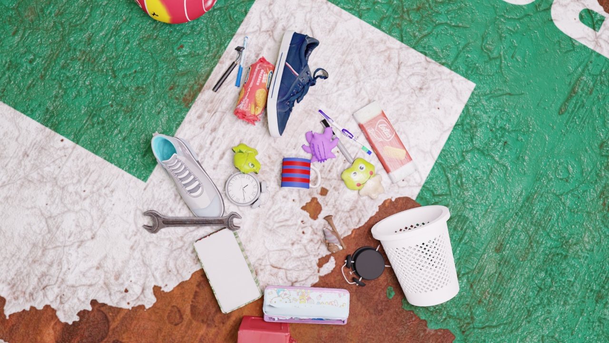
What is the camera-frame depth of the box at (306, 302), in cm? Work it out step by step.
Opposite edges: (263, 303), (349, 306)
True size parallel to the image plane ≈ 21.7 cm
Size in pixels = sqrt((349 - 263)^2 + (306 - 303)^2) = 86 px
Focal length ≈ 440 px
Distance = focal length * true size / size in pixels = 440 * 21.7 / 86 = 111.0 cm
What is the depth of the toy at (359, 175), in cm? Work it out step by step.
Opposite edges: (353, 161), (383, 192)
True size parallel to the image plane ≈ 11.5 cm
Size in pixels = sqrt((383 - 353)^2 + (192 - 161)^2) = 43 px
Distance = focal length * true size / size in pixels = 440 * 11.5 / 43 = 117.7 cm
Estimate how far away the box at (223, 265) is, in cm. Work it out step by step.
Opposite edges: (212, 233), (244, 305)
True size parallel to the image plane ≈ 20.5 cm
Size in pixels = sqrt((244 - 212)^2 + (305 - 233)^2) = 79 px
Distance = focal length * true size / size in pixels = 440 * 20.5 / 79 = 114.2 cm
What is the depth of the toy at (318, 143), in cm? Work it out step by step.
Opposite edges: (302, 145), (337, 145)
True size parallel to the image plane ≈ 9.2 cm
Size in pixels = 337 - 302 = 35 px
Distance = focal length * true size / size in pixels = 440 * 9.2 / 35 = 115.7 cm
